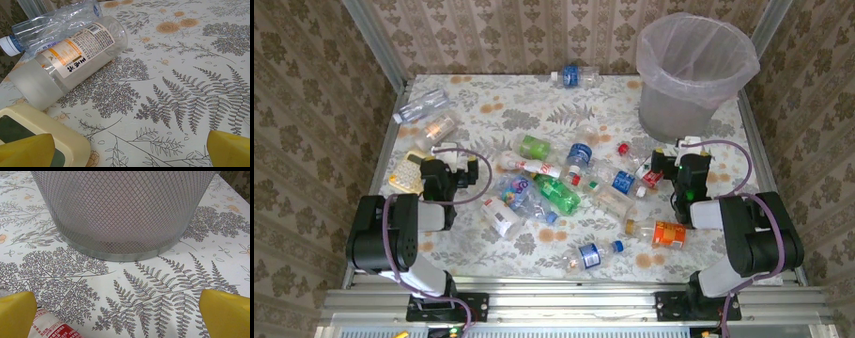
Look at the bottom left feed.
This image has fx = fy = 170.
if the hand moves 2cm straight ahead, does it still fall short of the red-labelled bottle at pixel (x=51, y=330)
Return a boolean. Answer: false
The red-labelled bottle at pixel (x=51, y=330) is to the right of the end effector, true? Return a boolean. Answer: false
